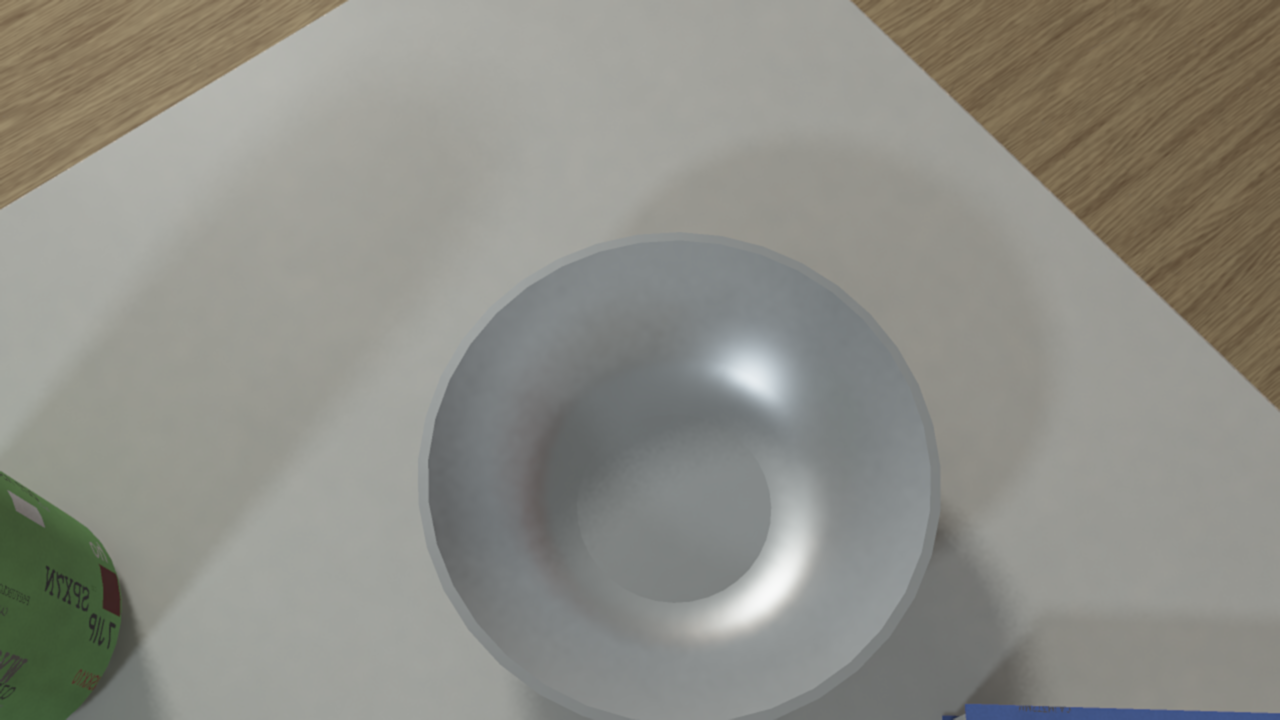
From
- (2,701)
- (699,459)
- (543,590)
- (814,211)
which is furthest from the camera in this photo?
(814,211)

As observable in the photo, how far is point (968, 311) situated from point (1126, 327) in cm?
5.6

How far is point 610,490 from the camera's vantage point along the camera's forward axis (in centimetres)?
41.7

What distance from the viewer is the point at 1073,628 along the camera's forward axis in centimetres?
40.5

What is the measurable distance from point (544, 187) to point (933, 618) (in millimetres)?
205

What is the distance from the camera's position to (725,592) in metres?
0.404

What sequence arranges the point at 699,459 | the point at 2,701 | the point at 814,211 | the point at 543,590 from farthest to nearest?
the point at 814,211
the point at 699,459
the point at 543,590
the point at 2,701

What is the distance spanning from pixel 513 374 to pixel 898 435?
124 mm

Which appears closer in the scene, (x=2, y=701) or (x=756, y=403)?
(x=2, y=701)

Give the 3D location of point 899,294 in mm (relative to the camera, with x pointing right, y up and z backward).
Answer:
(93, 23, -450)

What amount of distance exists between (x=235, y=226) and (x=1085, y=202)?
942mm

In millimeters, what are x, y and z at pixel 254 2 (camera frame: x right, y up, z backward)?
(-392, 363, -1277)

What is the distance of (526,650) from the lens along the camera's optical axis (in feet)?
1.197

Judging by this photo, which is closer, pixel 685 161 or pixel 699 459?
pixel 699 459

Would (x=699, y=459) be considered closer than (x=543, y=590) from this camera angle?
No

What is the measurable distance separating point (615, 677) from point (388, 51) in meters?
0.258

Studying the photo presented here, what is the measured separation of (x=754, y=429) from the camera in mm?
424

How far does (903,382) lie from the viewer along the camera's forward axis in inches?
15.14

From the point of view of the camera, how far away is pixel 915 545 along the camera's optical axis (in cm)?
36.8

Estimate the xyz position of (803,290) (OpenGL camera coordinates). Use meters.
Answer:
(0.052, 0.022, -0.401)

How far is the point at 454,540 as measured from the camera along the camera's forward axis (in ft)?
1.229

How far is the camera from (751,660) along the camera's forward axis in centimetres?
38.1

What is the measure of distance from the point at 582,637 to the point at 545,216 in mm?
157
